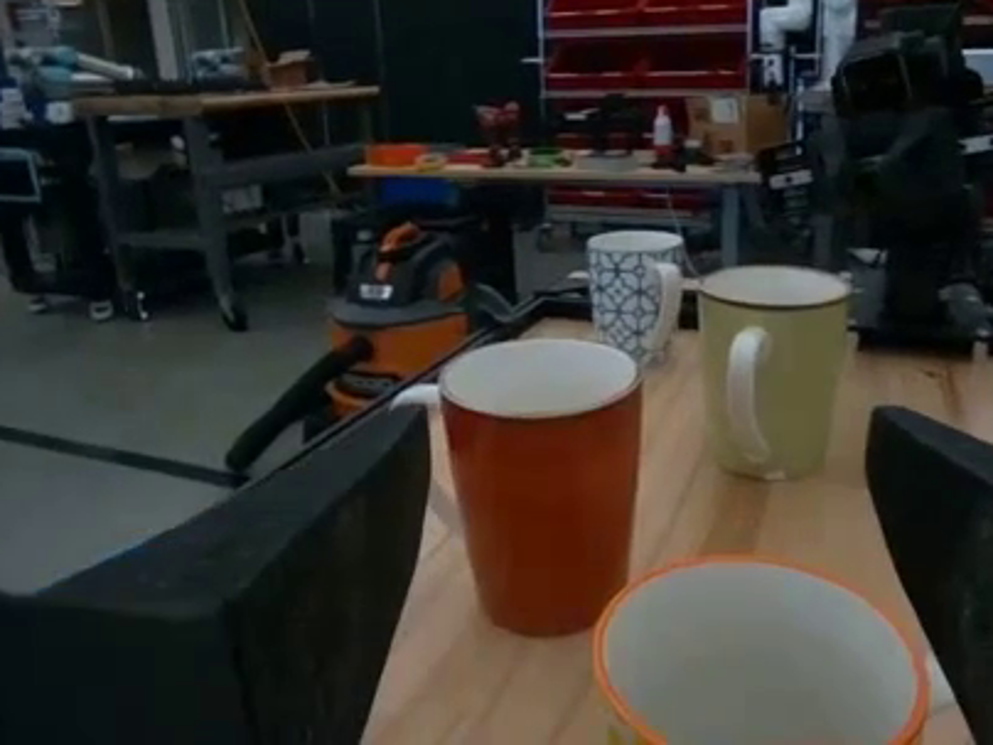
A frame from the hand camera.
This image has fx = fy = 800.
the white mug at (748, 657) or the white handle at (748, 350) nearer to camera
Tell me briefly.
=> The white mug is closest.
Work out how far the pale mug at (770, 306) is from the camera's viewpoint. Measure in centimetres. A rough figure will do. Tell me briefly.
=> Roughly 46 centimetres.
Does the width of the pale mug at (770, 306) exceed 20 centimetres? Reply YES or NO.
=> NO
